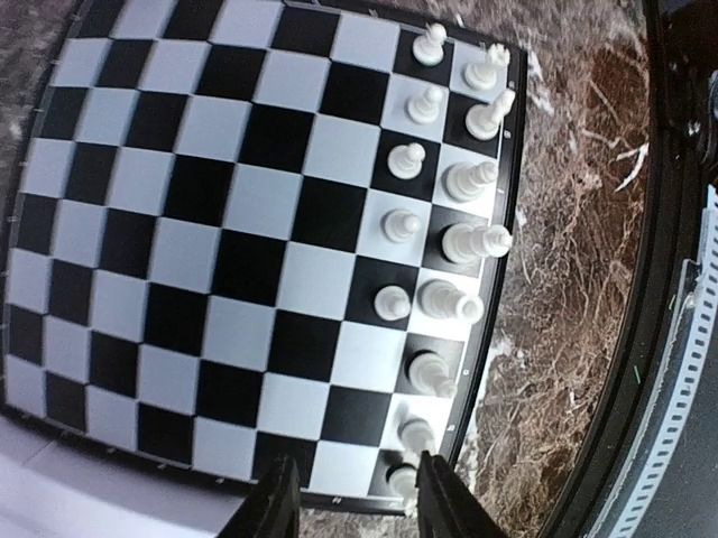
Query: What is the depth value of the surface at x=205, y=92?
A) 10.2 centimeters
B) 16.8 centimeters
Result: B) 16.8 centimeters
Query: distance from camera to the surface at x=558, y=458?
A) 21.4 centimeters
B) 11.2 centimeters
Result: A) 21.4 centimeters
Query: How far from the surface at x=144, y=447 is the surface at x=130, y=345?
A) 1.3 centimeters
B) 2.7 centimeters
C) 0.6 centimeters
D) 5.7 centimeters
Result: D) 5.7 centimeters
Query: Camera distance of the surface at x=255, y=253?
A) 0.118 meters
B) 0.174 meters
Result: B) 0.174 meters
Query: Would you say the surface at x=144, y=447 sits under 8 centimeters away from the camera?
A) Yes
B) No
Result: B) No
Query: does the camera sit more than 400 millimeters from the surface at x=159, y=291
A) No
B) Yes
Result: A) No
